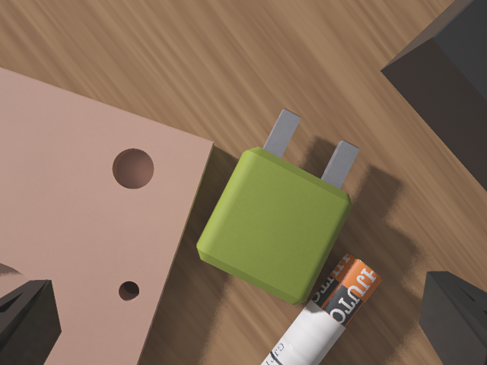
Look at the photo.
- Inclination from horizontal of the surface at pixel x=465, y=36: 0°
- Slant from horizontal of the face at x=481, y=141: 90°
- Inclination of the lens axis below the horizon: 84°
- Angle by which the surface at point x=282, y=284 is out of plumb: 90°
